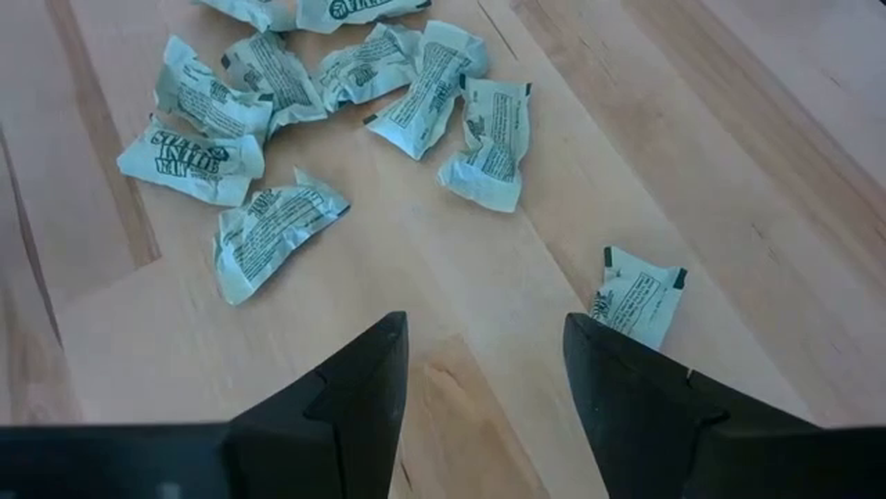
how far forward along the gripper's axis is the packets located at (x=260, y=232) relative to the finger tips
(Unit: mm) 60
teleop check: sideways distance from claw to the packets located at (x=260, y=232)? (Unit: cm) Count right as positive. -7.8
